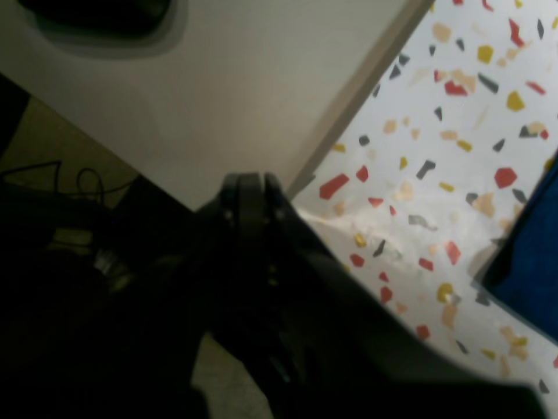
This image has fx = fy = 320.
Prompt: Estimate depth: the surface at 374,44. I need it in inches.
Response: roughly 9.0 inches

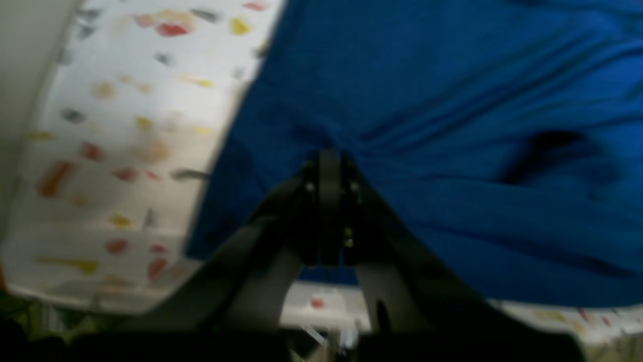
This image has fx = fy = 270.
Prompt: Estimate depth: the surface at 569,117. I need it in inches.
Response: roughly 8.5 inches

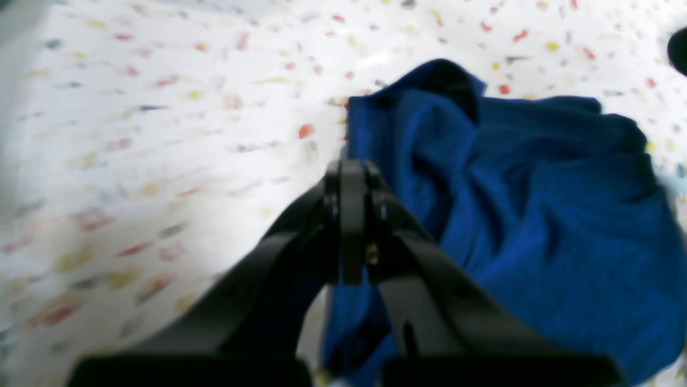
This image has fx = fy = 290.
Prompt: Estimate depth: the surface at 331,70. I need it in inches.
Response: roughly 9.5 inches

